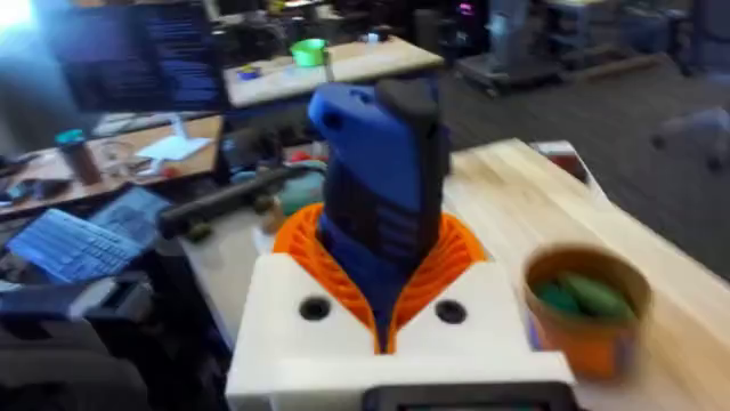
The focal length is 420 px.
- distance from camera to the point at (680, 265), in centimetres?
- I'd say 61.9 cm.
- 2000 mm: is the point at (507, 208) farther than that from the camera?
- No.
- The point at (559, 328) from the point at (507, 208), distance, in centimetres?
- 35.8 cm or so.
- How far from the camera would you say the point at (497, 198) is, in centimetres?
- Close to 84.4 cm.
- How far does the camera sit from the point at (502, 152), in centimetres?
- 100.7 cm, roughly.
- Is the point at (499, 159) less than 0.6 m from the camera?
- No.
